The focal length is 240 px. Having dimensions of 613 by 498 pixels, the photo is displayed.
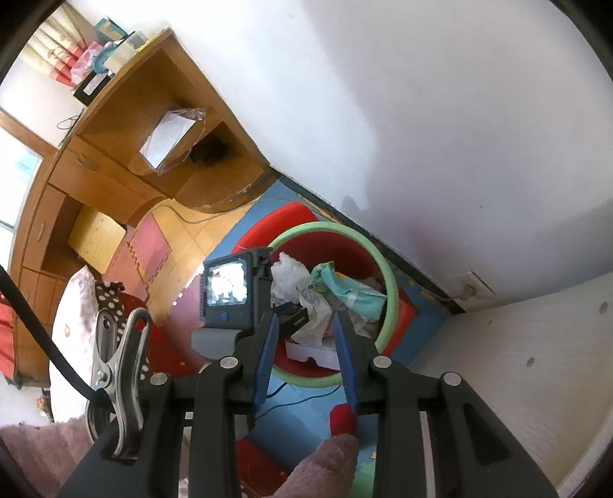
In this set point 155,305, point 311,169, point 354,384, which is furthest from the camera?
point 155,305

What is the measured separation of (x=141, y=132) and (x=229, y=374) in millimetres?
1100

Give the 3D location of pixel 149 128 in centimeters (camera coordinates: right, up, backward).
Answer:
(-67.7, 55.5, -73.7)

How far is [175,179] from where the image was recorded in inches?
40.34

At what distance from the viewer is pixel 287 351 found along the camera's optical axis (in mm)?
381

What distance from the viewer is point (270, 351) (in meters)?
0.094

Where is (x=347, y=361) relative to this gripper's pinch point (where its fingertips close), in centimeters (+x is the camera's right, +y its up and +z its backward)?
(1.4, -0.4, 4.4)

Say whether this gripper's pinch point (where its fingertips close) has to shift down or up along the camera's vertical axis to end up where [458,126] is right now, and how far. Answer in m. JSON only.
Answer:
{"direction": "up", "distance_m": 0.170}

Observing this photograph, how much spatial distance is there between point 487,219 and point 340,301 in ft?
0.824

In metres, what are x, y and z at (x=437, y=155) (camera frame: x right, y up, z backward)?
(0.162, 0.126, -0.242)

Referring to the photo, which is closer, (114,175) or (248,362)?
(248,362)

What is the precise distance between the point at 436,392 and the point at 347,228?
300mm

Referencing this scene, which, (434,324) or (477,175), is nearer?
(477,175)

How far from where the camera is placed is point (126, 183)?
94.5 cm

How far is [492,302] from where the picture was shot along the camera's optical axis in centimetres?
39.7

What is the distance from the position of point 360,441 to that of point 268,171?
3.726 ft

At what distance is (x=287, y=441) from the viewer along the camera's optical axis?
2.359ft

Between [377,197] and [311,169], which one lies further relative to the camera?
[311,169]

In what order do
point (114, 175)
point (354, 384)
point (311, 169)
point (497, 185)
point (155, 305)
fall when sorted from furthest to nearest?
point (155, 305)
point (114, 175)
point (311, 169)
point (497, 185)
point (354, 384)

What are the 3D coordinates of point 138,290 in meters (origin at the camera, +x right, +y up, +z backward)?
(-1.025, -0.205, -1.161)

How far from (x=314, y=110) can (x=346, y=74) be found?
0.135 meters

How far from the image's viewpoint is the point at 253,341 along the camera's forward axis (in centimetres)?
9.2

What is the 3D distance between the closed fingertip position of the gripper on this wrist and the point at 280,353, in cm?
28.6

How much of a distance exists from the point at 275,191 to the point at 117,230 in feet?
4.254

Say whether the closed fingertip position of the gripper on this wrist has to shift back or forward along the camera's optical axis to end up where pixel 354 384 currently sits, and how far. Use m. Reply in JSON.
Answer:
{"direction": "back", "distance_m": 0.058}

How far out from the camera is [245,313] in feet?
0.746

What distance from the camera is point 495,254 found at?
0.289 metres
